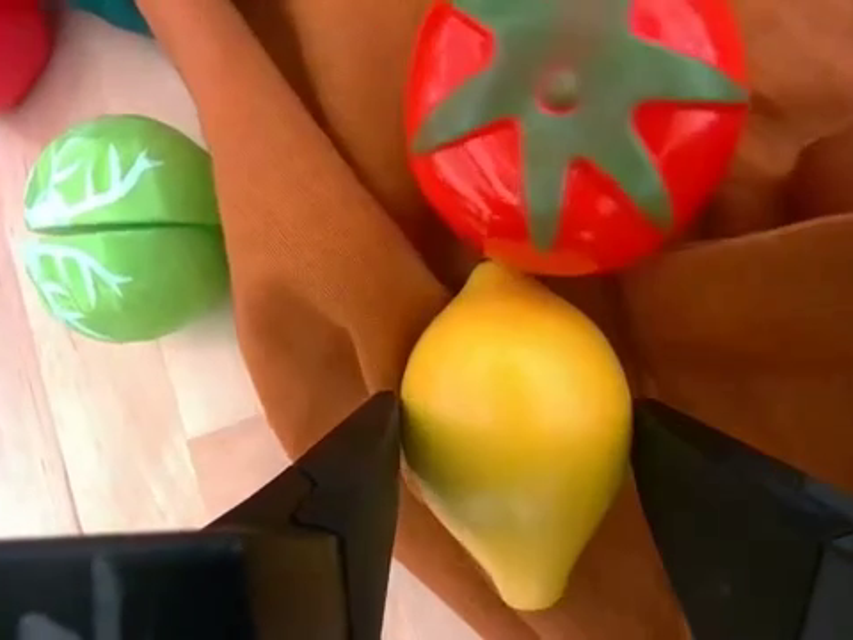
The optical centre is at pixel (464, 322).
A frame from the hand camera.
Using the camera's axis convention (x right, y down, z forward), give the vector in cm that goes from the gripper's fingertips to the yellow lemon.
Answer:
(-0.2, -0.4, -2.1)
